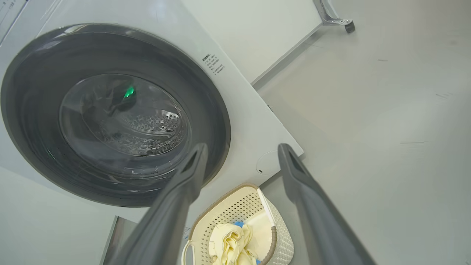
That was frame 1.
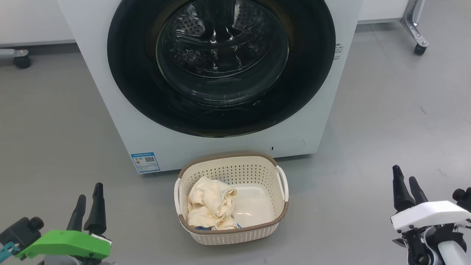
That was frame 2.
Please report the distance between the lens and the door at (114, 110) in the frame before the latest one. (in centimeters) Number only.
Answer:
46.0
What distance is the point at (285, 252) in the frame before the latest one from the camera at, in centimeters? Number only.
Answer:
44.8
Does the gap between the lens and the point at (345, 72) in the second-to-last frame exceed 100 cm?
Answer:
no
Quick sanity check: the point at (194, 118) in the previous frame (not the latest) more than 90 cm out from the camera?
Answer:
no
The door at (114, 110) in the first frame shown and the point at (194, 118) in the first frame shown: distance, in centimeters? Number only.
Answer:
20.9
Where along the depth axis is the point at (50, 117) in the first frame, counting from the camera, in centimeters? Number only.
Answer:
38.2
